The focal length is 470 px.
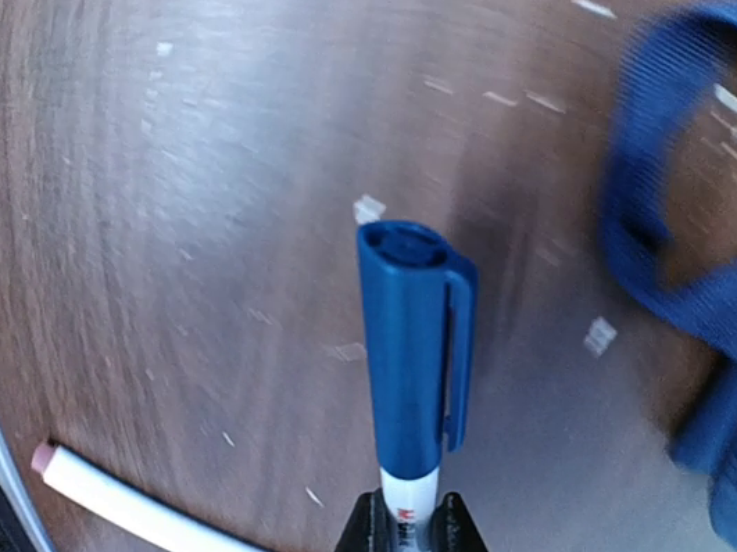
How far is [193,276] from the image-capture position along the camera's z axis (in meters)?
0.103

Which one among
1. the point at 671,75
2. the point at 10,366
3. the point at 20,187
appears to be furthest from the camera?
the point at 10,366

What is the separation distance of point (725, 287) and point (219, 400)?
0.412ft

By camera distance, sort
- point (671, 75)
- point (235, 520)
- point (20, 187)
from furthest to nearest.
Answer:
point (235, 520) → point (20, 187) → point (671, 75)

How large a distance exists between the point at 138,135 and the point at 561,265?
0.097 meters

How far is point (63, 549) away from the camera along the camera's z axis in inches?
6.53

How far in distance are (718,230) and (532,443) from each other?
76mm

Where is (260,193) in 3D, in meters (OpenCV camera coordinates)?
(-0.022, -0.017, 0.095)

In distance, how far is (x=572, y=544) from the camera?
14.5 centimetres

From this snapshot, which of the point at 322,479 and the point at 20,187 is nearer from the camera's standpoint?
the point at 20,187

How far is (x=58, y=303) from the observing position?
0.108m

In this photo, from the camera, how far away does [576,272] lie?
0.099 metres

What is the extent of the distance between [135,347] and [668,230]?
0.135m

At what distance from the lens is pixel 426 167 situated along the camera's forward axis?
0.299 feet

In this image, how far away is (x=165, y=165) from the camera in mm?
93

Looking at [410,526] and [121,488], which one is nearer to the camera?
[410,526]

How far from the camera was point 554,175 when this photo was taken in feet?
0.297

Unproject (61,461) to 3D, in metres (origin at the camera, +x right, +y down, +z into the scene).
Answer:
(-0.103, 0.062, 0.127)

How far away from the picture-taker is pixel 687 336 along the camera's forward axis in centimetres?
10.6

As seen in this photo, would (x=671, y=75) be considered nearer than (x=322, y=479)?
Yes

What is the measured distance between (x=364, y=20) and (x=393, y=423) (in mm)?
71

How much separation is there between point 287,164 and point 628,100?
0.068m

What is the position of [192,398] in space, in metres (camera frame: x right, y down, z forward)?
(-0.048, 0.033, 0.118)
